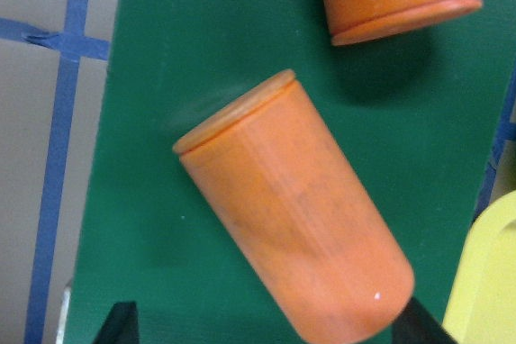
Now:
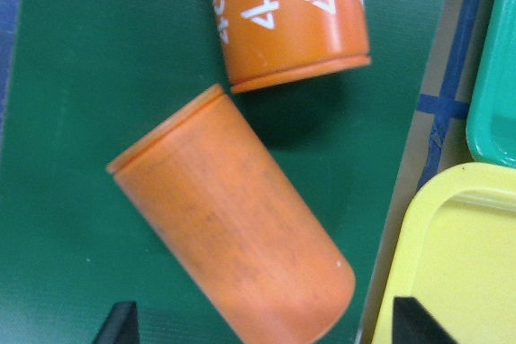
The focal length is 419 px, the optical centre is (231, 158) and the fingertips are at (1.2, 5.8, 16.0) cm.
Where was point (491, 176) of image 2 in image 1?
out of view
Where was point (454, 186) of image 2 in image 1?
[514, 211]
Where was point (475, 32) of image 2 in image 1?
out of view
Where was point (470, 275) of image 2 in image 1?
out of view
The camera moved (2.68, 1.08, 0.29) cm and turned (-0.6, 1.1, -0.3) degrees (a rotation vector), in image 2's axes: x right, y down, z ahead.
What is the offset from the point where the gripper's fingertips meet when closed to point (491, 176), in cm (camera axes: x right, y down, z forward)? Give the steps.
In image 1: out of view, so can't triangulate
Depth: about 20.9 cm
Right of the camera = (x - centre x) * depth / focal length = (491 - 231) * 20.9 / 419 = 13.0 cm
Down from the camera = (y - centre y) * depth / focal length = (176 - 158) * 20.9 / 419 = 0.9 cm
Offset = (right, down, depth) - fingertips = (13.0, 0.9, 20.9) - (1.2, 5.8, 16.0) = (11.8, -4.9, 4.9) cm
Between the fingers? no
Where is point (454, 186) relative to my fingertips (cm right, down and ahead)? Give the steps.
In image 1: (514, 211)
Lens distortion: small
Corrected for the turn = (514, 211) rotated by (0.6, -1.1, 0.3) degrees = (502, 207)
Shift in x = 502 - 454 = 48 px
Pixels from centre = 502 - 231 = 271 px
Depth = (focal length * move right - pixels from centre * move ahead) / shift = (419 * 2.68 - 271 * 0.29) / 48 = (1122.92 - 78.59) / 48 = 1044.33 / 48 = 21.8 cm
Right of the camera = (x - centre x) * depth / focal length = (454 - 231) * 21.8 / 419 = 11.6 cm
Down from the camera = (y - centre y) * depth / focal length = (186 - 158) * 21.8 / 419 = 1.5 cm
Offset = (right, down, depth) - fingertips = (11.6, 1.5, 21.8) - (1.2, 5.8, 16.0) = (10.4, -4.3, 5.8) cm
Between the fingers? no
